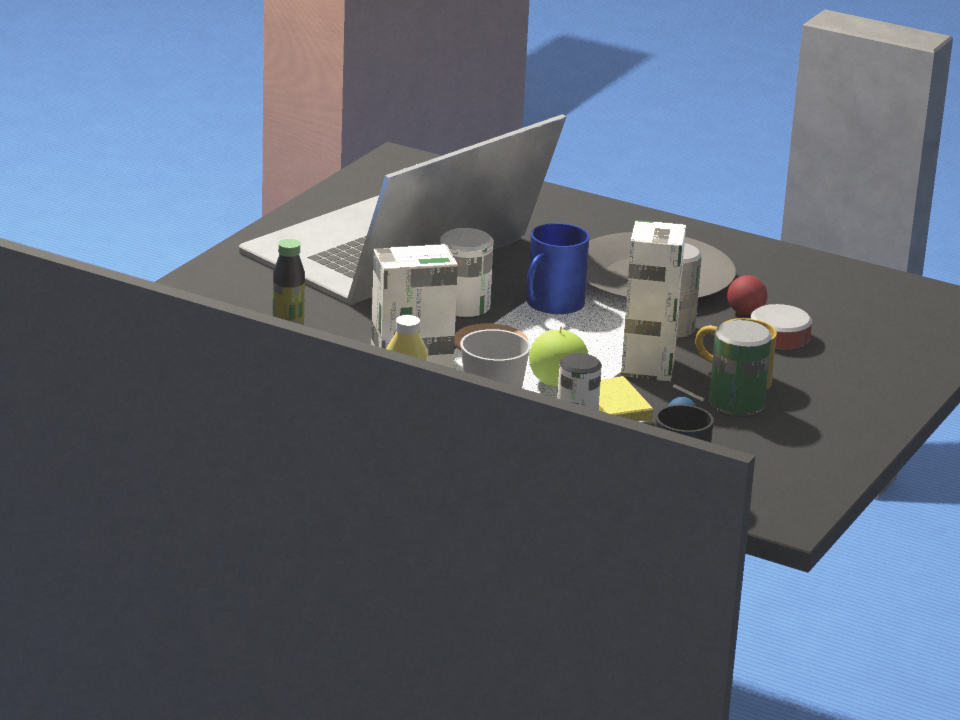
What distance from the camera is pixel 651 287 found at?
358.0 centimetres

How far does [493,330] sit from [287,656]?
1.653 feet

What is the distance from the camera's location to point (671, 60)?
7.100m

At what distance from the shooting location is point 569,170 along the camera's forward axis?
638.9cm

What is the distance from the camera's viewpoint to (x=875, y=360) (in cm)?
372.4

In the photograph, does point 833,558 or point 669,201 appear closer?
point 833,558

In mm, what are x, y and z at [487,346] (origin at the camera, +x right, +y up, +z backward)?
(10, 18, -3516)

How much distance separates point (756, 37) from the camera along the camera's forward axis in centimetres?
729.2

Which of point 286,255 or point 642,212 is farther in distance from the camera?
point 642,212

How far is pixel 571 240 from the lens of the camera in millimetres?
3842

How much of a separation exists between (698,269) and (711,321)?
0.387 ft

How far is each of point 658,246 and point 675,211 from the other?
2658 mm

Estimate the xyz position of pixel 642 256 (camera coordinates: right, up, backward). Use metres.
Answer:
(0.215, 0.137, -3.563)

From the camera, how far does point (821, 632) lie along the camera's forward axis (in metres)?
4.591

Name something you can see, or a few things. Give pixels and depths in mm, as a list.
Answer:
- ball (747, 295): 3801 mm
- can (740, 368): 3518 mm

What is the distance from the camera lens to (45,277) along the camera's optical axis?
10.906ft

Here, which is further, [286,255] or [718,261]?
[718,261]

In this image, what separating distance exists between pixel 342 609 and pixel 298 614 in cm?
6.9
